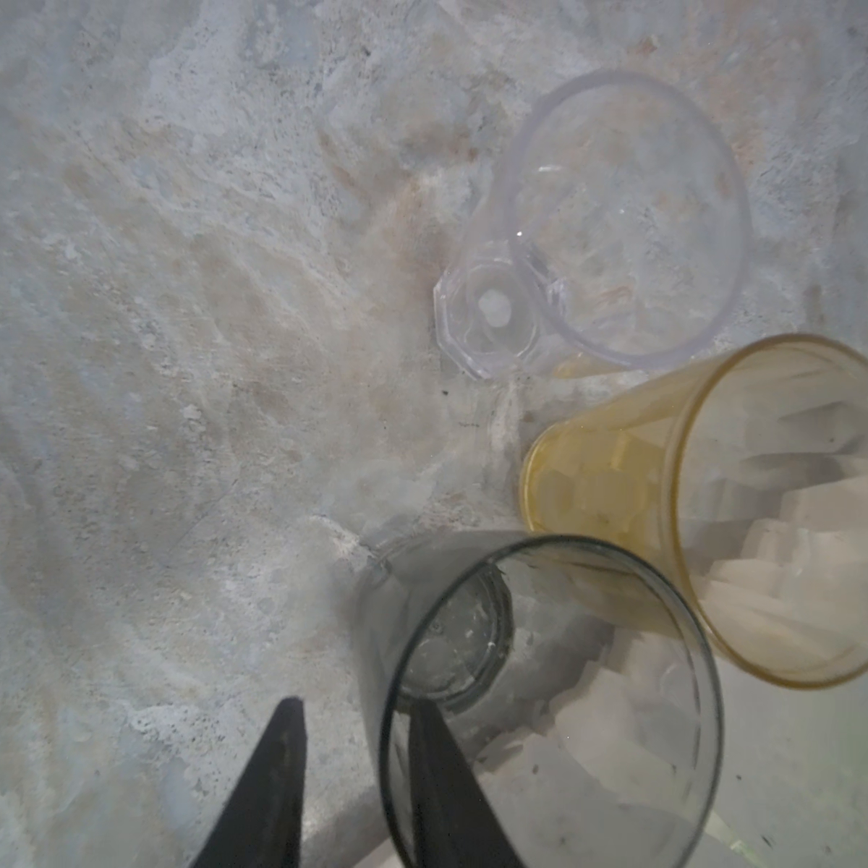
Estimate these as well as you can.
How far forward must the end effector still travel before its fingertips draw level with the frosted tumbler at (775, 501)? I'd say 2.4 in.
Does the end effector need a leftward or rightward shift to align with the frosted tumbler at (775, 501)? I'm going with right.
